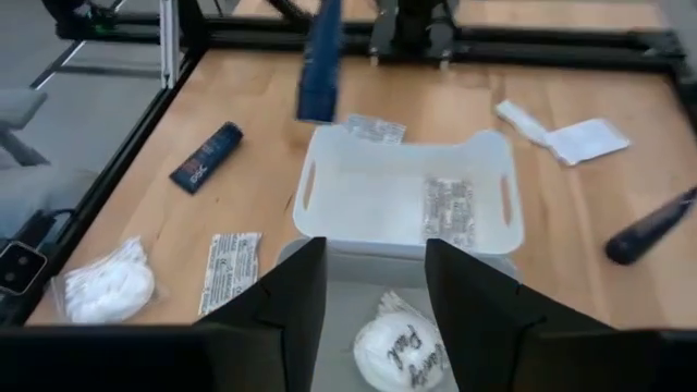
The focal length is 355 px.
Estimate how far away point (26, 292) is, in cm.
36.2
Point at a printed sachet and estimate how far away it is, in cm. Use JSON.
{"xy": [446, 207], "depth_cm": 39.3}
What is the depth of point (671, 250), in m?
0.36
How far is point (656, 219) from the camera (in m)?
0.30
